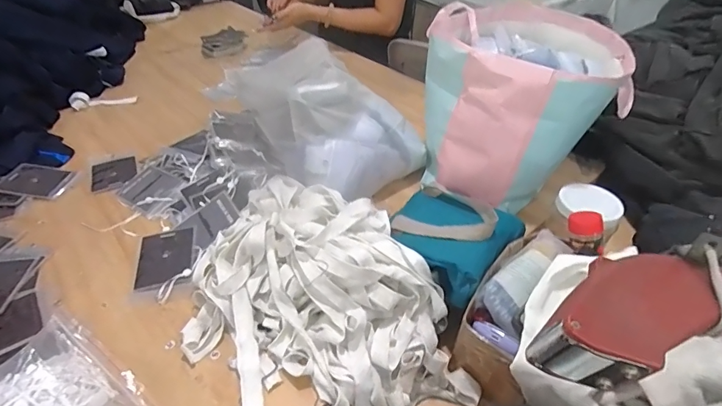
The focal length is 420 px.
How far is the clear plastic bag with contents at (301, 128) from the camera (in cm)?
79.2
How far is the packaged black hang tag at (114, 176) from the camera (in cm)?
80.4
